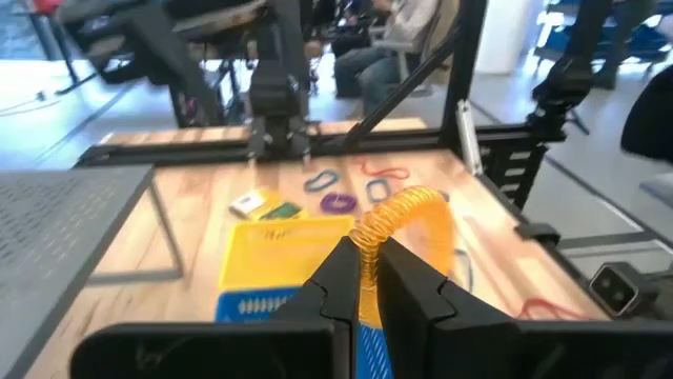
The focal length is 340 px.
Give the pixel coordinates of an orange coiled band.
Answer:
(405, 219)

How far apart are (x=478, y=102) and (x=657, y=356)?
11.670ft

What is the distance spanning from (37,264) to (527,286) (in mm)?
482

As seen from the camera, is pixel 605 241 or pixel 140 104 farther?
pixel 140 104

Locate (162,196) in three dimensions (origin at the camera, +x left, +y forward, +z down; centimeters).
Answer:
(30.1, 57.8, 0.6)

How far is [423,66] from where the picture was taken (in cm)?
63.7

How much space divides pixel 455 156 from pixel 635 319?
41.5cm

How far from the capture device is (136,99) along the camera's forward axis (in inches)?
135.67

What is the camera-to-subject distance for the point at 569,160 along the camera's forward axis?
2.526 meters

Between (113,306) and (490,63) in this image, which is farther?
(490,63)

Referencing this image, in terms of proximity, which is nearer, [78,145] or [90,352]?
[90,352]

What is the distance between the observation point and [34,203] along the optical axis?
0.292 m

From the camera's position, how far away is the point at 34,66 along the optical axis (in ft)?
12.375

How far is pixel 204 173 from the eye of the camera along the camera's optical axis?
0.645 metres

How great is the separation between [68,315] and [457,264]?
1.532ft

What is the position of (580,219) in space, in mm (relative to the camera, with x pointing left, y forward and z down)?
(-1384, 1925, 153)

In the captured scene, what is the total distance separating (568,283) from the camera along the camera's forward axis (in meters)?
0.420

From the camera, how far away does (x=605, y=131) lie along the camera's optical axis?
117.38 inches
